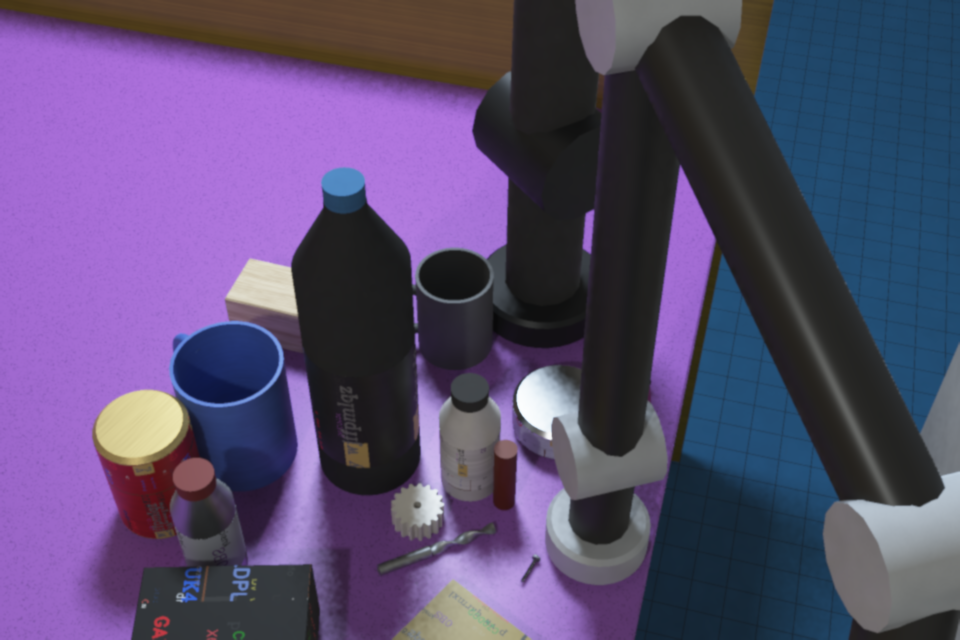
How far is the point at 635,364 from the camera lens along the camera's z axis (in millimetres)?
830

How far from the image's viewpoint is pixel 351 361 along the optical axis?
3.040 ft

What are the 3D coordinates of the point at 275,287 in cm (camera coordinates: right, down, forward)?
(-18.8, -3.0, 114.5)

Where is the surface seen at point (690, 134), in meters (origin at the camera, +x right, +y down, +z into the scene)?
(0.106, -0.094, 0.631)

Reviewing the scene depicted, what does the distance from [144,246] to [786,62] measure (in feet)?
5.36

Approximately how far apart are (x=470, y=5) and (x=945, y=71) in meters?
1.48

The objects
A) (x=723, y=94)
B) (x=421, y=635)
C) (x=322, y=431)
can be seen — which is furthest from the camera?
(x=322, y=431)

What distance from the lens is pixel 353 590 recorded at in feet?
3.25

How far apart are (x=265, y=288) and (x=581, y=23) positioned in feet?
1.79

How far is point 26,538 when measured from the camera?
1024mm

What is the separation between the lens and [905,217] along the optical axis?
2197mm

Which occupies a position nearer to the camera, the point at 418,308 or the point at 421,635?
the point at 421,635

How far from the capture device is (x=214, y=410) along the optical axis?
97.5 centimetres

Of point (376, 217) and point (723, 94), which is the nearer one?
point (723, 94)

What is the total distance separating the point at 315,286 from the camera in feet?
2.90

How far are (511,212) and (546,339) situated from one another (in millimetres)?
129

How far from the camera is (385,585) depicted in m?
0.99
